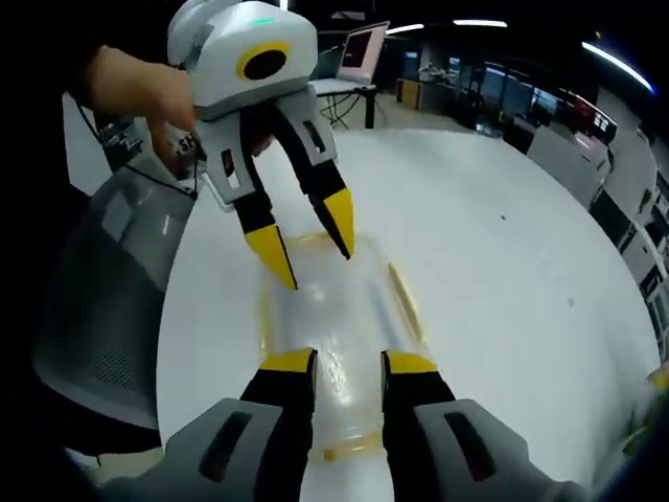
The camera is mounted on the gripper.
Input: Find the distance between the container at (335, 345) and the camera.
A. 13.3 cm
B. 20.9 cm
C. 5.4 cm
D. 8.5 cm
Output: B
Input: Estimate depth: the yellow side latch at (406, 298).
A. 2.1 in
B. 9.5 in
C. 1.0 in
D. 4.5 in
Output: B
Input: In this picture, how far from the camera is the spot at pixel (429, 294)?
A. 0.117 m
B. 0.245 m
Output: B
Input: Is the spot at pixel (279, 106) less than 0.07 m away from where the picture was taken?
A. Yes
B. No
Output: B
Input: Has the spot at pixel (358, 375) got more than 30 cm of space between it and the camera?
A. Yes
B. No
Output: B
